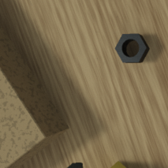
- depth to the surface at (87, 100) (mm): 284
- the nut located at (124, 45) depth estimate (mm): 256
- the surface at (6, 94) depth (from camera) (mm): 272
- the surface at (0, 76) depth from viewpoint (mm): 274
- camera-to-surface at (35, 149) distance (mm): 280
- distance between the surface at (87, 100) and the nut located at (124, 45) (mm): 66
- camera-to-surface at (102, 81) distance (mm): 276
